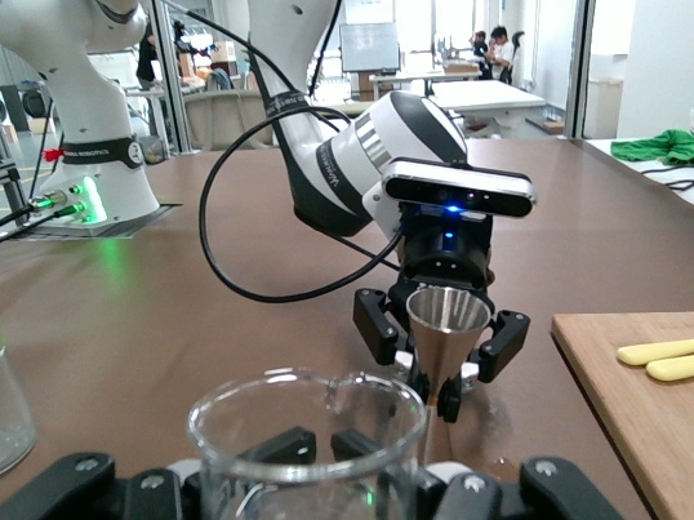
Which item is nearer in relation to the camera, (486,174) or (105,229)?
(486,174)

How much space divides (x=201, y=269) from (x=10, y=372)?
1.076 feet

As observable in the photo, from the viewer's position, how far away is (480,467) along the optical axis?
1.100ft

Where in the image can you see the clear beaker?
(308, 471)

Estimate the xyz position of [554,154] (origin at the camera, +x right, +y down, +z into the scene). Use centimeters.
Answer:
(51.2, -26.2, 121.1)

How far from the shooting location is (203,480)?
0.372 ft

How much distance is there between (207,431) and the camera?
0.13m

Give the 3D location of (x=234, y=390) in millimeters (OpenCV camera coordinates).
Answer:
(-31, 36, 141)

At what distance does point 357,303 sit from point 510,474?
0.15 metres

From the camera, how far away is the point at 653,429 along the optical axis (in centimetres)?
33.0

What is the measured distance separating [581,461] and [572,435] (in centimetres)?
2.5

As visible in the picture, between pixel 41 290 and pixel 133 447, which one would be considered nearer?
pixel 133 447

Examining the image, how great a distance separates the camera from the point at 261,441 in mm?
138

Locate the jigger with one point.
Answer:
(448, 329)

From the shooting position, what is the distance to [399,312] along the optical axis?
1.098ft

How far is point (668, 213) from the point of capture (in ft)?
2.53

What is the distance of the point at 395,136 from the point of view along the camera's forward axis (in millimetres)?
417

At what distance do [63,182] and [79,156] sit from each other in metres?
0.06
